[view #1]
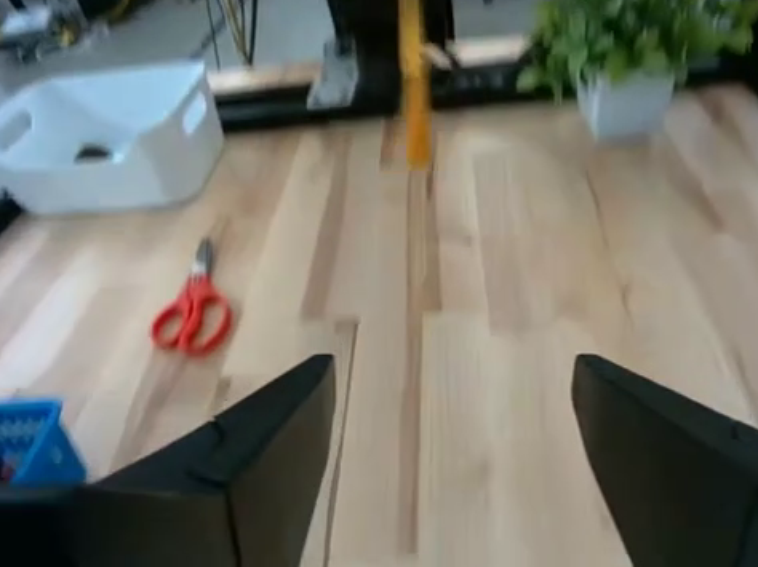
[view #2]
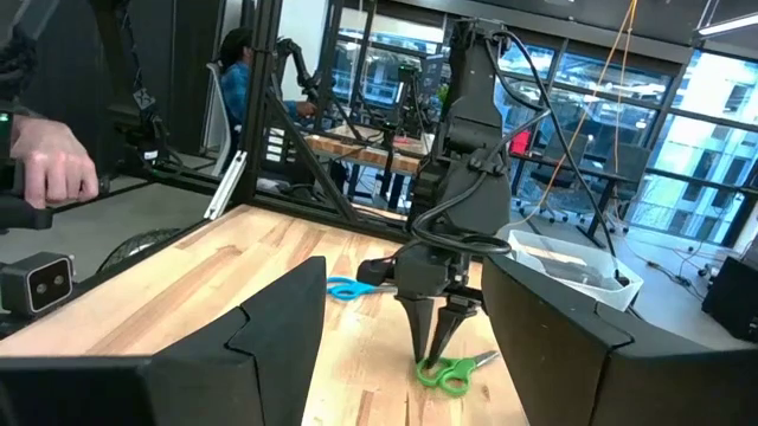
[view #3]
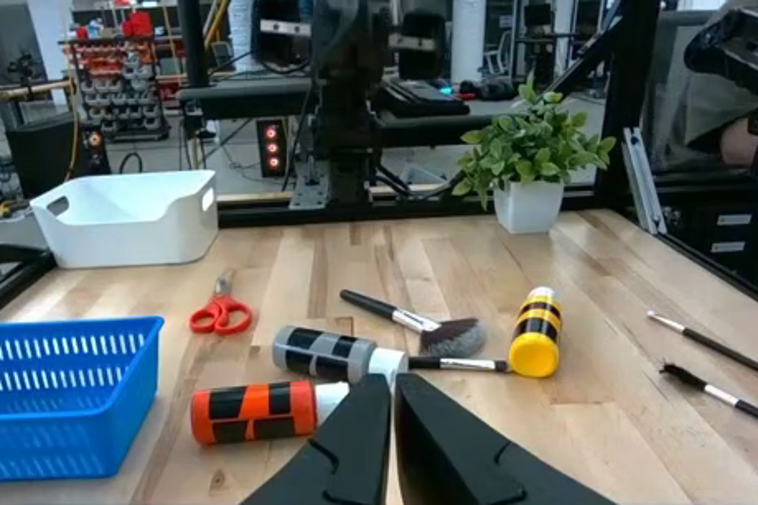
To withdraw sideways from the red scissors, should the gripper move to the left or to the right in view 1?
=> right
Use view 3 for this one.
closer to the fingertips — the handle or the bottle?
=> bottle
